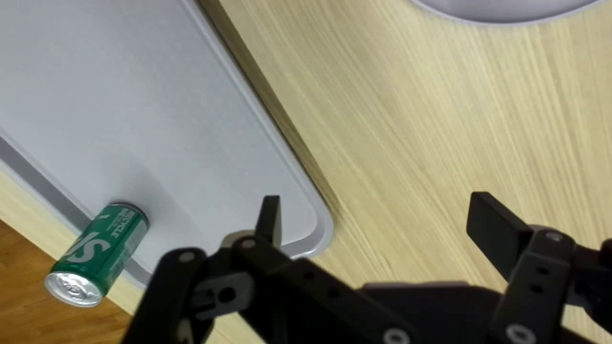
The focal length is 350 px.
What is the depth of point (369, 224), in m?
0.403
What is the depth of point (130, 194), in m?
0.409
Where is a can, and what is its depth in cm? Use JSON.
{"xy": [98, 253], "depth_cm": 35.2}
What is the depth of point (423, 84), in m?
0.309
